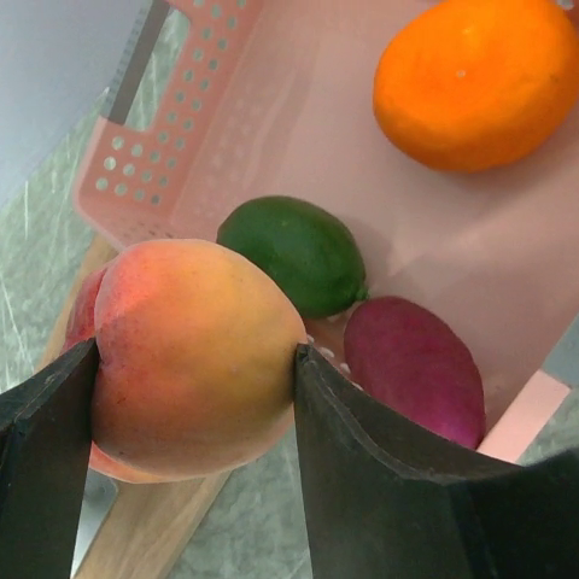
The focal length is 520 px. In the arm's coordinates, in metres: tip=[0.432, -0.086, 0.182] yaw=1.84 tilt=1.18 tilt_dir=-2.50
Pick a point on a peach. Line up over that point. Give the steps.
Peach: pixel (197, 302)
Where the gripper would land: (196, 352)
Error right in the picture ~ 0.015 m
Error up in the picture ~ 0.012 m
Picture right, in the arm's axes = (cos(yaw), sin(yaw)) = (cos(1.84), sin(1.84)) = (-0.266, 0.964)
Picture up, in the arm's axes = (-sin(yaw), cos(yaw)) = (-0.964, -0.266)
Move = error right * picture right + error up * picture up = 0.015 * (-0.266, 0.964) + 0.012 * (-0.964, -0.266) = (-0.016, 0.011) m
Target = tip + move = (0.432, -0.086) + (-0.016, 0.011) = (0.416, -0.075) m
Distance to move = sqrt((-0.016)**2 + 0.011**2) = 0.019 m
Lined up before the move (within 0.02 m)? 0.019 < 0.02, so yes
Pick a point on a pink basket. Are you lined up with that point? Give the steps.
Pink basket: pixel (203, 133)
Where the gripper would land: (196, 352)
Error right in the picture ~ -0.143 m
Error up in the picture ~ 0.169 m
Picture right, in the arm's axes = (cos(yaw), sin(yaw)) = (cos(1.84), sin(1.84)) = (-0.266, 0.964)
Picture up, in the arm's axes = (-sin(yaw), cos(yaw)) = (-0.964, -0.266)
Move = error right * picture right + error up * picture up = -0.143 * (-0.266, 0.964) + 0.169 * (-0.964, -0.266) = (-0.125, -0.183) m
Target = tip + move = (0.432, -0.086) + (-0.125, -0.183) = (0.307, -0.269) m
Distance to move = sqrt((-0.125)**2 + (-0.183)**2) = 0.222 m
Lined up (within 0.02 m)? 0.222 >= 0.02, so no
